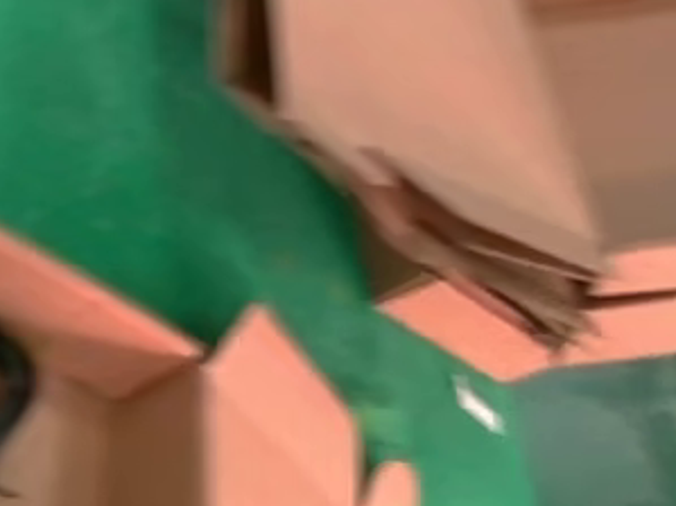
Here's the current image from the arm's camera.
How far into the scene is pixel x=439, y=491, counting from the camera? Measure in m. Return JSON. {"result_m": 0.600}
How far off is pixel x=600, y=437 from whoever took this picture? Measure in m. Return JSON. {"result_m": 2.921}
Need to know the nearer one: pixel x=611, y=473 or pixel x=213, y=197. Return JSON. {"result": "pixel x=213, y=197"}
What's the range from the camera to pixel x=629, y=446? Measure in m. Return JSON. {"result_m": 3.105}
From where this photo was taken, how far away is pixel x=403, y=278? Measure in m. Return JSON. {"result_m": 0.640}
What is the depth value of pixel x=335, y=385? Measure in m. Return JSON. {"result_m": 0.547}
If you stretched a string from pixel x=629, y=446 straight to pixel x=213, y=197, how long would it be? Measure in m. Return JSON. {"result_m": 2.859}
